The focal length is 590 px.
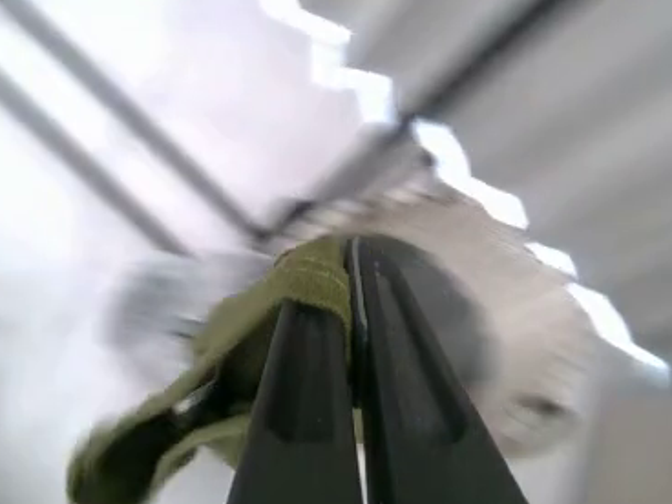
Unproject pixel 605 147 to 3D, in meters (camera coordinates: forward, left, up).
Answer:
(1.280, -0.560, 0.218)

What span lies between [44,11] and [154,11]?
0.22 metres

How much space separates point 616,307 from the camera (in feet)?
5.07

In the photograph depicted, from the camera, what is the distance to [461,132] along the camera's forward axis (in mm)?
1429

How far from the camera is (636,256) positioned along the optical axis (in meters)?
1.41

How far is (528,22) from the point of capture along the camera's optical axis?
1186 mm

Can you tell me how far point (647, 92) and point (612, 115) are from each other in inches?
3.10

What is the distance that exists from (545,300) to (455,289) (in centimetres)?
13.7

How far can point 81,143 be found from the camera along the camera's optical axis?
102.7 centimetres

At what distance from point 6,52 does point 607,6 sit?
1080 mm

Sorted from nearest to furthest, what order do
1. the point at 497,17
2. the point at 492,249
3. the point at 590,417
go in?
the point at 492,249
the point at 497,17
the point at 590,417

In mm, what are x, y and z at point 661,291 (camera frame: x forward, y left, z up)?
(1439, -767, -94)

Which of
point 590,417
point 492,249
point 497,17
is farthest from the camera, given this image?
point 590,417

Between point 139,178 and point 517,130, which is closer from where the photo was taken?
point 139,178

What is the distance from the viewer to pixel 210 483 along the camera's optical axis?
3.071 feet

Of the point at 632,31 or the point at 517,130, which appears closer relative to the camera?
the point at 632,31

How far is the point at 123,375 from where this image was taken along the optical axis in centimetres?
91.9

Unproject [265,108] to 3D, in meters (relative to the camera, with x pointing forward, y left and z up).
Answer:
(1.288, 0.156, 0.311)

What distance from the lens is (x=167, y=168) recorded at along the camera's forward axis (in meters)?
1.10

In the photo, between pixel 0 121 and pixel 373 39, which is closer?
pixel 0 121

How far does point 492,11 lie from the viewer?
1189mm

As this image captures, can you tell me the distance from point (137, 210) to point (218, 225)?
154 millimetres

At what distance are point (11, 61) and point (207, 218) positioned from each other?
442 millimetres
